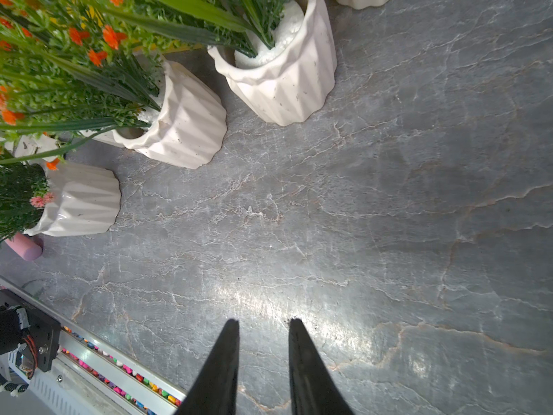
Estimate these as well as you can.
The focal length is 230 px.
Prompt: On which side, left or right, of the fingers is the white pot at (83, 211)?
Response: I'm going with left.

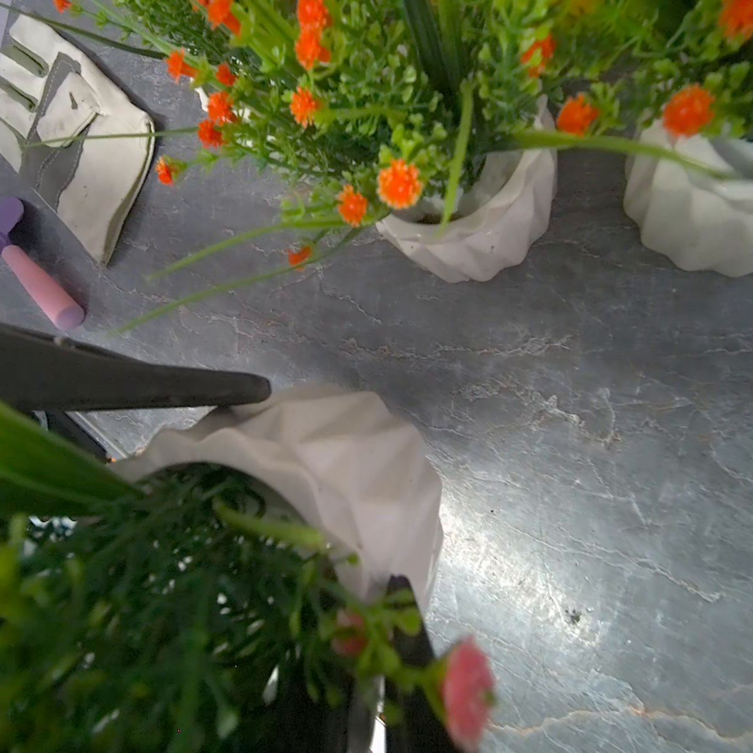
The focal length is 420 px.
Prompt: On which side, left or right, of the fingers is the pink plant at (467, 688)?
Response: I'm going with right.

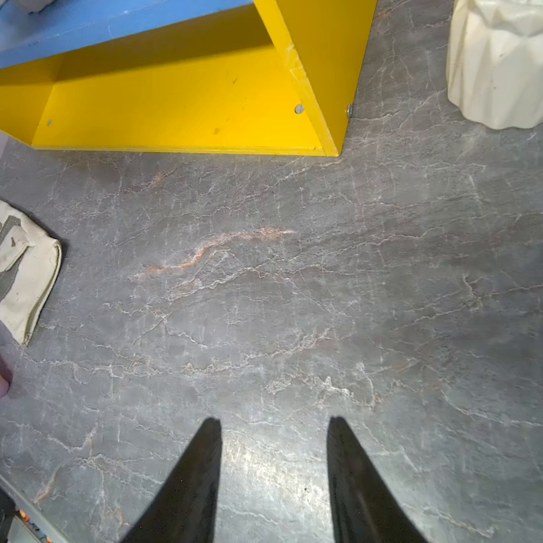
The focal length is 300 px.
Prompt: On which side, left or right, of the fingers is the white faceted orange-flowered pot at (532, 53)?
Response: I'm going with right.

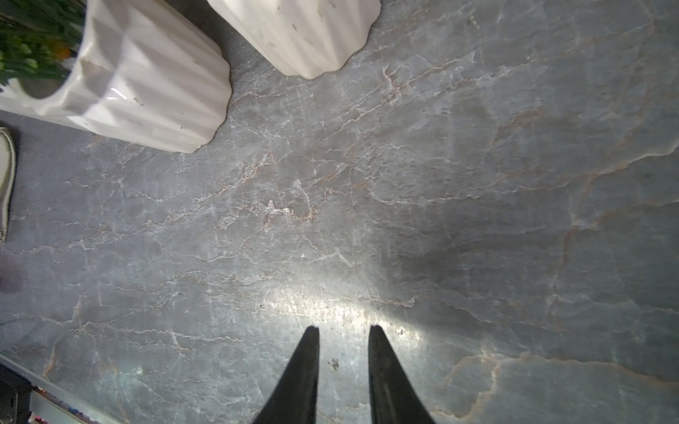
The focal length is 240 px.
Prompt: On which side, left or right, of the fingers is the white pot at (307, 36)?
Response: I'm going with left.

